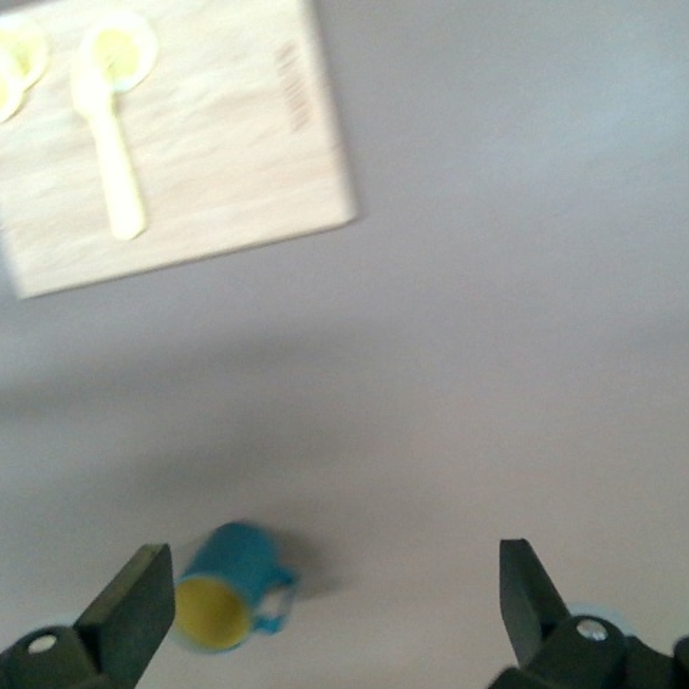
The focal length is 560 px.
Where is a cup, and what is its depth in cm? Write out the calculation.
Position in the image: (234, 570)
Opposite edges: (191, 562), (282, 625)
Apparent span = √((282 − 191)² + (625 − 562)²) = 111 px
Real span ≈ 10.4 cm
Depth = focal length × real span / apparent span = 560 × 10.4 / 111 = 52.5 cm
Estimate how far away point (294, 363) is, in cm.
53.3
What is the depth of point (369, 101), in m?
0.478
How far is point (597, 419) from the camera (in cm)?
51.7
